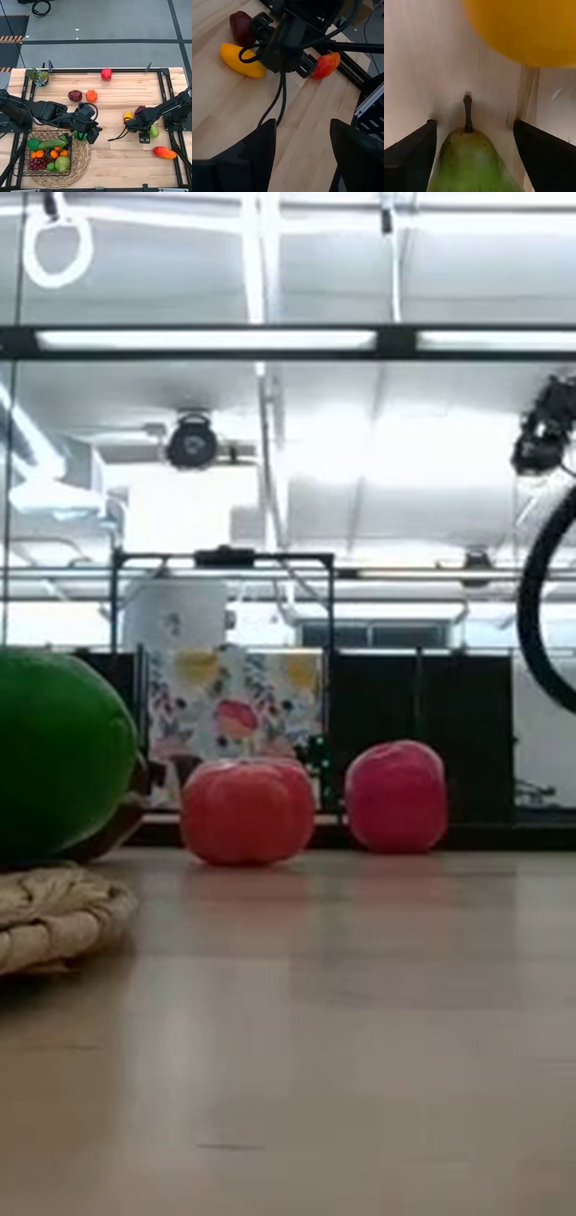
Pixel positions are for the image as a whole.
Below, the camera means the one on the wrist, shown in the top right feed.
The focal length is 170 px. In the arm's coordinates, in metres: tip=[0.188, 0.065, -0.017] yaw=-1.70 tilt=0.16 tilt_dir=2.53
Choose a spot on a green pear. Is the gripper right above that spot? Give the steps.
Green pear: pixel (469, 160)
Spot straight below the gripper: (478, 126)
Gap right in the picture ≈ -0.005 m
Gap up in the picture ≈ -0.005 m
Picture right, in the arm's axes = (cos(yaw), sin(yaw)) = (cos(-1.70), sin(-1.70)) = (-0.129, -0.992)
Picture up, in the arm's axes = (-sin(yaw), cos(yaw)) = (0.992, -0.129)
Move = gap right × picture right + gap up × picture up = -0.005 × (-0.129, -0.992) + (-0.005) × (0.992, -0.129) = (-0.004, 0.006) m
Target = tip + move = (0.188, 0.065) + (-0.004, 0.006) = (0.184, 0.071) m
Distance to move = √((-0.004)² + 0.006²) = 0.007 m
Lined up (within 0.02 m)? 0.007 < 0.02, so yes
